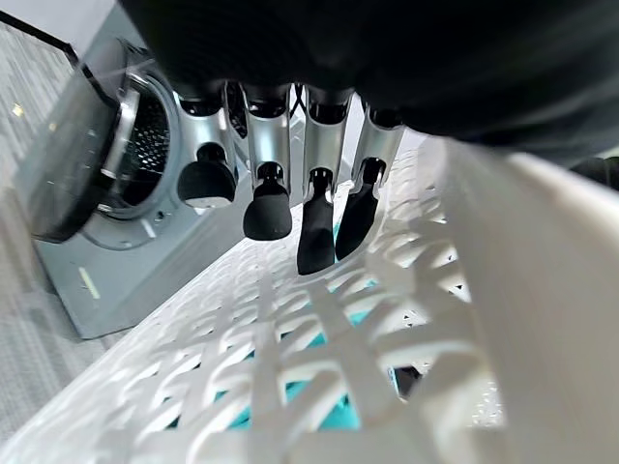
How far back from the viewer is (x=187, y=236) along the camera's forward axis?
2.009ft

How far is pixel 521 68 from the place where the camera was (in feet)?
0.216

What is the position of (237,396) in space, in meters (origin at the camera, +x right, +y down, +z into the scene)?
(-0.027, 0.050, 0.102)

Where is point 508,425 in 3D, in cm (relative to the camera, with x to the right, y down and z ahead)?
(3.9, 3.6, 6.1)

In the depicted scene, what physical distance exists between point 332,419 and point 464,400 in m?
0.033

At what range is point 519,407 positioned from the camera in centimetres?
6.3

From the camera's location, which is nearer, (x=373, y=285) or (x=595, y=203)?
(x=595, y=203)

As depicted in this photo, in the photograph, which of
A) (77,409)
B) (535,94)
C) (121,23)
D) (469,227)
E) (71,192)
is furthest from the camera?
(121,23)

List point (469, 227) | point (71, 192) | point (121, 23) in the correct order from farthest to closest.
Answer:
point (121, 23), point (71, 192), point (469, 227)

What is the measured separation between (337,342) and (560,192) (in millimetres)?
79

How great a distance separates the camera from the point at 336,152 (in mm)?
115

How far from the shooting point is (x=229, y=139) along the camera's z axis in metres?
0.106

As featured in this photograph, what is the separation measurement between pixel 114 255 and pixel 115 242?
0.099 feet

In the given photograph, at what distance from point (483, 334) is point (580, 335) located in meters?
0.020

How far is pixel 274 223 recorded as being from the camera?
116mm

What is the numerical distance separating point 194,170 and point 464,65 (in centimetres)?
8.4

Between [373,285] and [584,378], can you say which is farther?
[373,285]

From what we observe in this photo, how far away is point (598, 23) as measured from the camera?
0.053 m

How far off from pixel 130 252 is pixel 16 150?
2.361 feet

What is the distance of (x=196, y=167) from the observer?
4.06 inches

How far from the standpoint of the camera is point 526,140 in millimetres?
71

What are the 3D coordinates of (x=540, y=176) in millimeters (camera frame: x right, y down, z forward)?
(59, -19, 79)

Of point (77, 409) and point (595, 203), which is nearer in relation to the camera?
point (595, 203)
